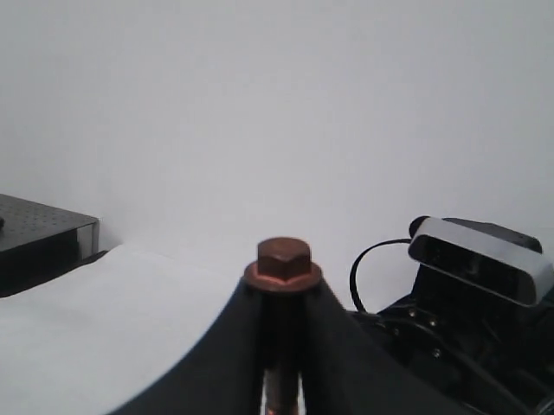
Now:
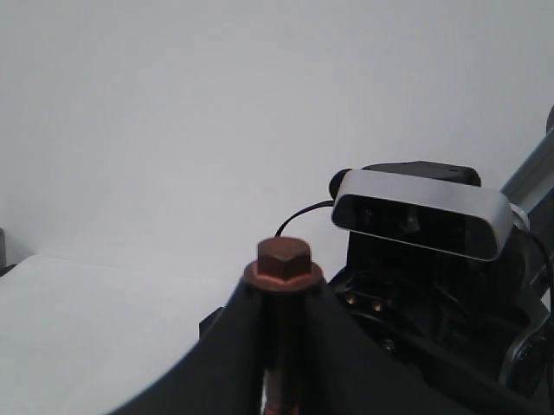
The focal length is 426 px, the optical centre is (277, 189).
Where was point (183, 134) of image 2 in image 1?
[258, 155]
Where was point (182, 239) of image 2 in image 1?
[248, 248]
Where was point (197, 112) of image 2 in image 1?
[274, 138]
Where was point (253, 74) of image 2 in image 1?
[327, 109]
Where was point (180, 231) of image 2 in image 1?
[247, 241]
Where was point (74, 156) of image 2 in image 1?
[164, 164]
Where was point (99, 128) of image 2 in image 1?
[187, 142]
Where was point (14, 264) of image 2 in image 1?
[105, 251]
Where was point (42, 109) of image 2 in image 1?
[142, 121]
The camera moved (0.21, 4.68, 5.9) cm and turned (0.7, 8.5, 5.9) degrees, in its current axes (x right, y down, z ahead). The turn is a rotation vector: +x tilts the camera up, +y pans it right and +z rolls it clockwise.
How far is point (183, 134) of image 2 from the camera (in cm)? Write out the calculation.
Match in image 1: (258, 155)
Lens distortion: small
With the camera's turn undone = (258, 155) rotated by (-0.7, -8.5, -5.9) degrees = (191, 165)
Disparity in y = 165 − 134 = 31 px
Pixels from centre = 165 − 189 = -24 px
Depth = (focal length × move down − pixels from centre × move ahead) ÷ disparity = (426 × 4.68 − (-24) × 5.9) ÷ 31 = (1993.68 − (-141.6)) ÷ 31 = 2135.28 ÷ 31 = 68.9 cm
